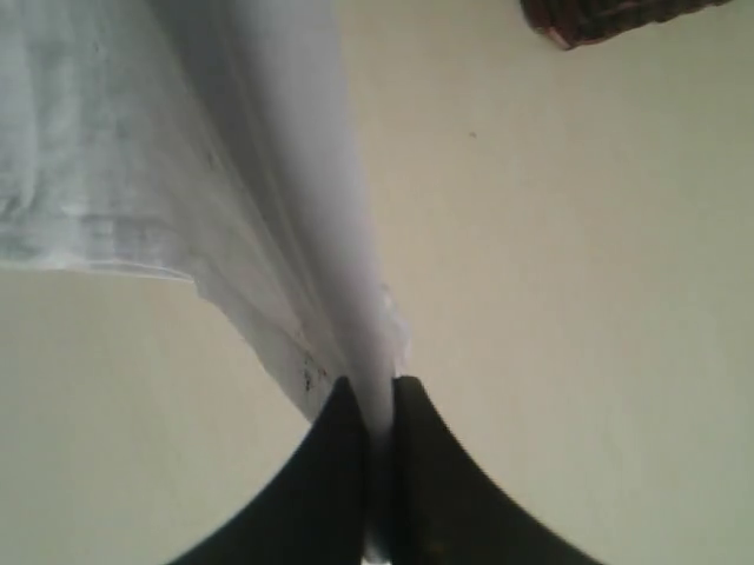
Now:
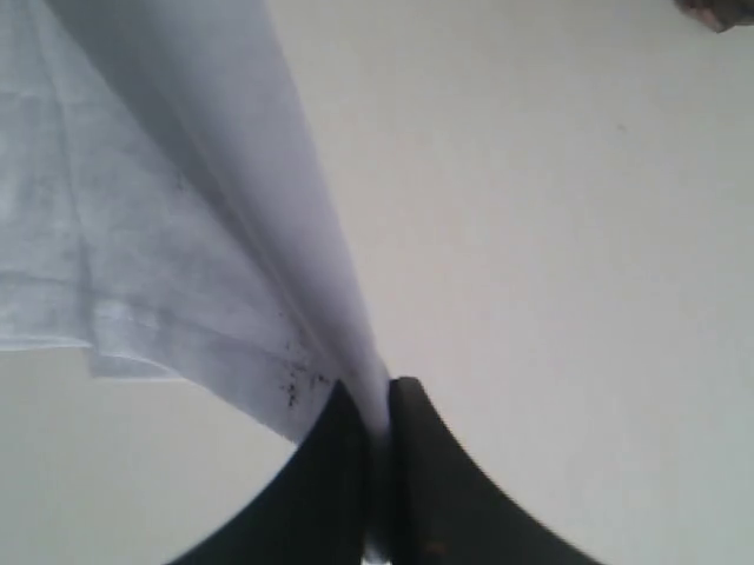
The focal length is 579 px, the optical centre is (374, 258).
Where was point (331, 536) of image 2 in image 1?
on the gripper
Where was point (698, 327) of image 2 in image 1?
[546, 316]
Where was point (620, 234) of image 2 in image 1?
[472, 226]
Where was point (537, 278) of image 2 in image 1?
[392, 264]
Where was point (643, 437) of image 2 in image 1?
[492, 416]
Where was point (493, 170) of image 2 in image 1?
[349, 160]
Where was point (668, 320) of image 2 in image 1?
[518, 308]
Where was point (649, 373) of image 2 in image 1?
[499, 357]
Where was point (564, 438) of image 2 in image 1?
hidden
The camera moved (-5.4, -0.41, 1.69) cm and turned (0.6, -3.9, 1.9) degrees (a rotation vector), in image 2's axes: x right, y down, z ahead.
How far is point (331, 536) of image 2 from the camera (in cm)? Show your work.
In image 1: it moves with the camera, so can't triangulate
Depth by eye ≈ 6.5 cm
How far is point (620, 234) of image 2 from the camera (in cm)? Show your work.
In image 1: (472, 226)
Lens distortion: small
With the camera's turn undone = (472, 226) rotated by (-0.6, 3.9, -1.9) degrees = (512, 228)
Disparity in x = 512 - 620 = -108 px
Pixels from centre = 512 - 374 = 138 px
Depth = (focal length * move right - pixels from centre * move ahead) / disparity = (579 * (-5.4) - 138 * 1.69) / (-108) = (-3126.6 - 233.22) / (-108) = -3359.82 / (-108) = 31.1 cm
